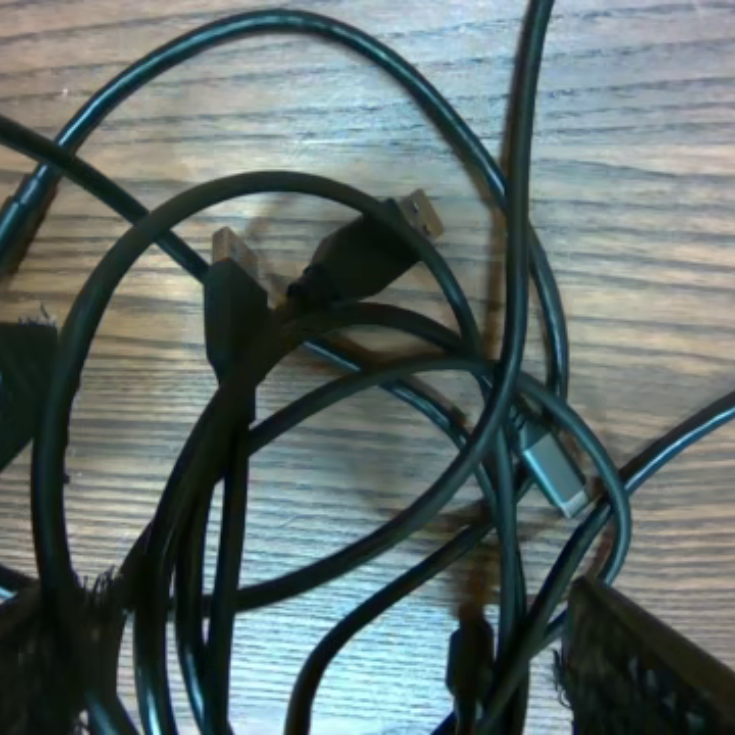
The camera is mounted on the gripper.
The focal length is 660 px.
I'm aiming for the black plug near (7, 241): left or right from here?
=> left
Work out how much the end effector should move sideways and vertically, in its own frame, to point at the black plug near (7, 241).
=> 3.5in to the left; 1.1in up
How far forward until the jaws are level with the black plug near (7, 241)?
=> approx. 3.9in
